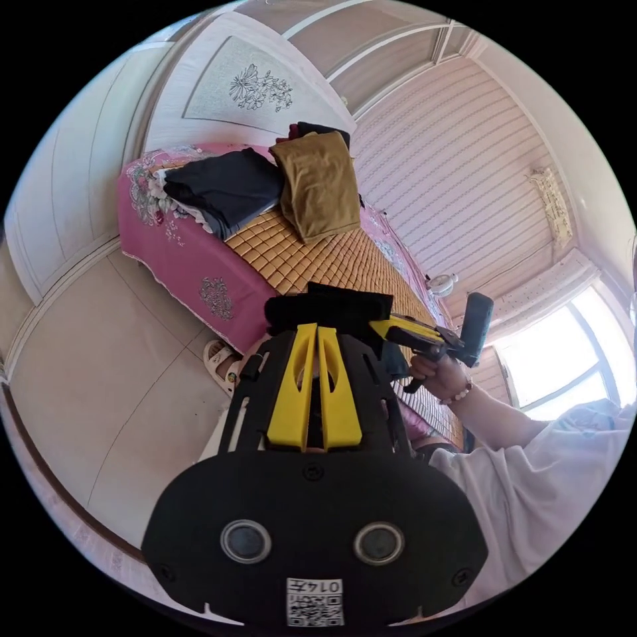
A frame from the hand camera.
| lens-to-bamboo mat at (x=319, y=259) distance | 55 centimetres |
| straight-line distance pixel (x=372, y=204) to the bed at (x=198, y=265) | 212 centimetres |
